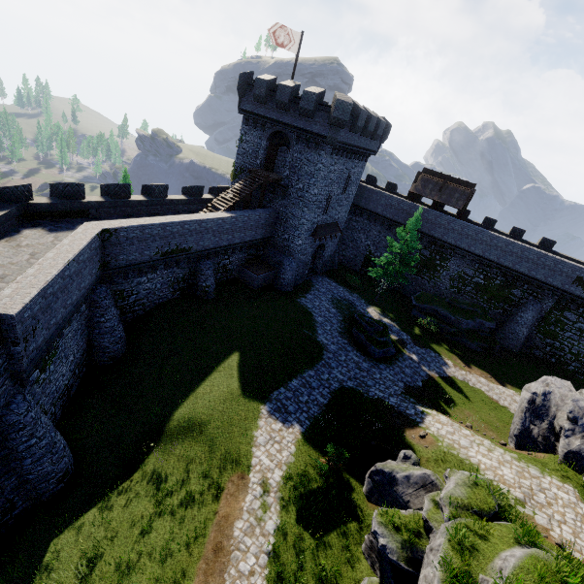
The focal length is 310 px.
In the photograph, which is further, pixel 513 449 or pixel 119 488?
pixel 513 449

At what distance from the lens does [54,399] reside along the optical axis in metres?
15.6

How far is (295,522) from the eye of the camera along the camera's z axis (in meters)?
13.1

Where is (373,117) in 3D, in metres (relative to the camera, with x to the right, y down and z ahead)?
(7.21, -15.51, 27.46)

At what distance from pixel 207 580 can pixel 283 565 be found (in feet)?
9.17

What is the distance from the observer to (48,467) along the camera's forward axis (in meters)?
12.9

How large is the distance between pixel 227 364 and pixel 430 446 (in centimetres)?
1255

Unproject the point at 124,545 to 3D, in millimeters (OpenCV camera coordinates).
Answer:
(-6599, 9993, 12329)

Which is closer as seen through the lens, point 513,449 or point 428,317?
point 513,449

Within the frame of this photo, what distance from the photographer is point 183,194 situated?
26.4 m

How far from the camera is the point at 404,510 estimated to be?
12.7 metres

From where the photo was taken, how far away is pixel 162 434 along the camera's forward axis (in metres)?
16.4

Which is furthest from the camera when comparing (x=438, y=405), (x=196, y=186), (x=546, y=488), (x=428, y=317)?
(x=428, y=317)

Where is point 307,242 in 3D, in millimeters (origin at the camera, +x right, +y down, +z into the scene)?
(1520, -5050, 31071)

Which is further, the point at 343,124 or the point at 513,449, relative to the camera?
the point at 343,124

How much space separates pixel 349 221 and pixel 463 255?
14206 millimetres

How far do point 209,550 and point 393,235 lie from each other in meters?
35.2

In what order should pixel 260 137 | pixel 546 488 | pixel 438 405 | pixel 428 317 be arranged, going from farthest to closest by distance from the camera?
pixel 428 317 > pixel 260 137 > pixel 438 405 > pixel 546 488

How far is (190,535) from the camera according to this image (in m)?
12.7

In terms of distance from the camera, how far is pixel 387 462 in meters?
14.9

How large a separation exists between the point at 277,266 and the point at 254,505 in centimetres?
2127

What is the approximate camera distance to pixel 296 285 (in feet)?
107

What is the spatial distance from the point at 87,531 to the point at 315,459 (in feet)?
32.9
